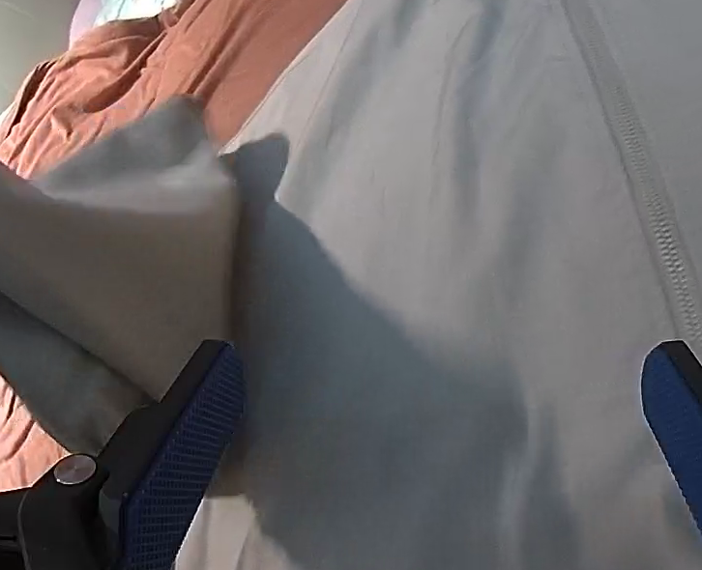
Question: Compute the depth of the point at (473, 67) in camera coordinates. [cm] Roughly is fine.
Answer: about 30 centimetres

Question: Which would the camera see as farther away: the point at (619, 231) or the point at (102, 468)?
Answer: the point at (619, 231)

Question: How far into the scene is the point at (463, 328), counting from the camera (cm)? Roughly is fine.
Answer: about 25 centimetres

